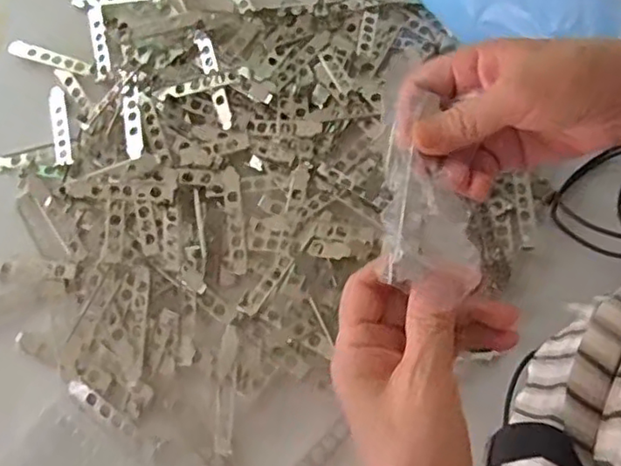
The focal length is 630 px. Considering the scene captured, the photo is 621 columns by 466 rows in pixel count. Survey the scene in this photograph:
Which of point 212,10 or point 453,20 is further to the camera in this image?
point 212,10

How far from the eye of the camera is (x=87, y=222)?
2.290ft

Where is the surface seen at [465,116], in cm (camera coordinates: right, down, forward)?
(8.7, -6.5, 34.7)

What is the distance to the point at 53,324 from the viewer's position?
26.70 inches

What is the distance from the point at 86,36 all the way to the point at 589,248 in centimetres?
64.5

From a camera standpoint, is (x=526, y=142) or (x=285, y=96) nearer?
(x=526, y=142)

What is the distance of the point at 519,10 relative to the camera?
58.6 cm

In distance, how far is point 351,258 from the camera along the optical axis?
66.0cm

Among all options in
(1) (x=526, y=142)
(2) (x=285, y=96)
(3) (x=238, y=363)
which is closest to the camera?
(1) (x=526, y=142)

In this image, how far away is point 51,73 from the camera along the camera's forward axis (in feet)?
2.497

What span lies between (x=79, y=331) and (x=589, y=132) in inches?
20.79

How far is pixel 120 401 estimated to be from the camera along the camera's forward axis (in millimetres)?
648

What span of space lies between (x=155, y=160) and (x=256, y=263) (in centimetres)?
15.5

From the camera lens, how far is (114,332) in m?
0.661

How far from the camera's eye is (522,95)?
0.327 meters

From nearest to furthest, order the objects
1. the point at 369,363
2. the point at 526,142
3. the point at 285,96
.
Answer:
the point at 369,363 < the point at 526,142 < the point at 285,96

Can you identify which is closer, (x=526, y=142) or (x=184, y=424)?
(x=526, y=142)

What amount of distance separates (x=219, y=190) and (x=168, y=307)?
0.136 m

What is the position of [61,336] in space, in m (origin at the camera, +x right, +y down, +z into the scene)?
(-0.260, 0.107, 0.671)

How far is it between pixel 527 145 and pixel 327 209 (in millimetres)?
323

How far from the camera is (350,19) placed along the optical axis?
0.744 meters

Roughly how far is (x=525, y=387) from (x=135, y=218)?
16.68 inches

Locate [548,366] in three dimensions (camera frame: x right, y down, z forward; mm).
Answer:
(182, 102, 486)
